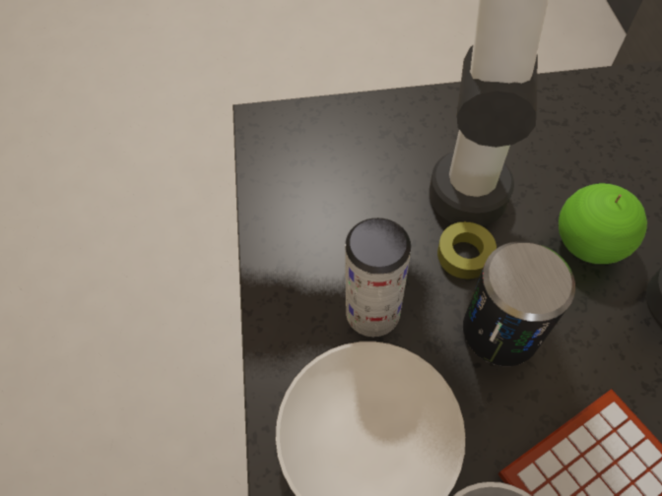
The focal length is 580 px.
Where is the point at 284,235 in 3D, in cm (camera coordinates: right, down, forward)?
(-5.0, -1.3, 62.7)

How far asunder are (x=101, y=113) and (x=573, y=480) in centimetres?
147.6

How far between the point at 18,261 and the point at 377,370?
1.11 meters

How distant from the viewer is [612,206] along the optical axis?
545 millimetres

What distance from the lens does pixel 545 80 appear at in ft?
2.43

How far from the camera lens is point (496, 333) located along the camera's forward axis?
48.9 centimetres

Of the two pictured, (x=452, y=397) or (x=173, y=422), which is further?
(x=173, y=422)

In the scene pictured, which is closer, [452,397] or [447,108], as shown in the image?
[452,397]

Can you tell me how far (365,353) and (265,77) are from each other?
1.26 meters

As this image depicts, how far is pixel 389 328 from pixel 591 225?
0.21 m

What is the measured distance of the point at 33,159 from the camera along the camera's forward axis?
149.1 cm

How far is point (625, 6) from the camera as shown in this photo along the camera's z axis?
5.461ft

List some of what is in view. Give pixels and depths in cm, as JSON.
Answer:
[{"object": "can", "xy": [375, 275], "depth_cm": 45.3}, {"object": "bowl", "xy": [369, 425], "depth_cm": 51.4}]

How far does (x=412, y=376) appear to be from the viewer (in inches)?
20.46

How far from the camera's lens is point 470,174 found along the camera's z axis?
57.8cm

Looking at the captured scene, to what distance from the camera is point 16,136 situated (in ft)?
5.04

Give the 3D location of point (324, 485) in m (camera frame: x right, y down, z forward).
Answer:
(-0.005, 0.198, 0.482)

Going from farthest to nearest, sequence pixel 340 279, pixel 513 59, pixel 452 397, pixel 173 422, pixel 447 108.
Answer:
pixel 173 422 > pixel 447 108 > pixel 340 279 > pixel 452 397 > pixel 513 59
